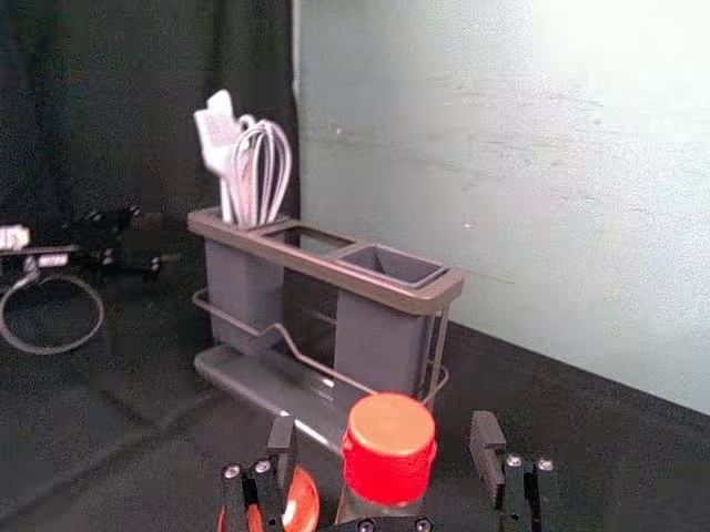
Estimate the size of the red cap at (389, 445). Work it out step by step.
Actual size ≈ 3.4 cm
Opposite edges: (380, 504), (398, 394)
Apparent size = √((398 − 380)² + (504 − 394)²) = 111 px
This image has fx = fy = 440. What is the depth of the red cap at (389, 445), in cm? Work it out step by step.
Distance = focal length × actual size ÷ apparent size = 440 × 3.4 ÷ 111 = 13.5 cm
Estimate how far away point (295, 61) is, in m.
0.933
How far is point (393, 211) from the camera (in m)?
0.912
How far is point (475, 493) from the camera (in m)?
0.324
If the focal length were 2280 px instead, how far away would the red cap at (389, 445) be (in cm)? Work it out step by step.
Distance = focal length × actual size ÷ apparent size = 2280 × 3.4 ÷ 111 = 69.8 cm
